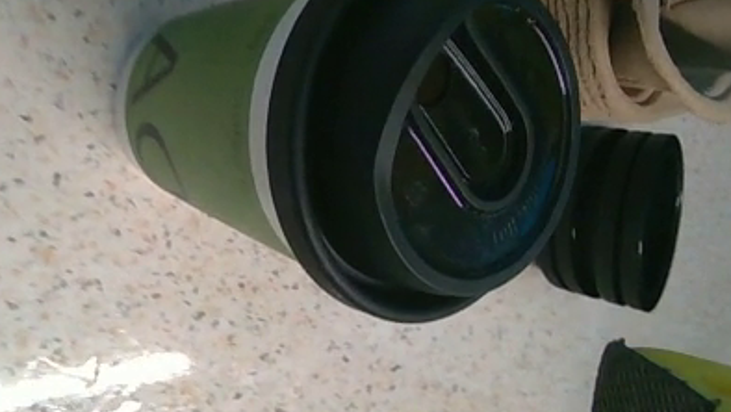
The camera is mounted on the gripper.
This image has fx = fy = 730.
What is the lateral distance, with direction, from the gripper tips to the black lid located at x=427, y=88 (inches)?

Looks like 1.2 in to the right.

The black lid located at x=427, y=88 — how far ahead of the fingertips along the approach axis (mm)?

Roughly 71 mm ahead of the tips.

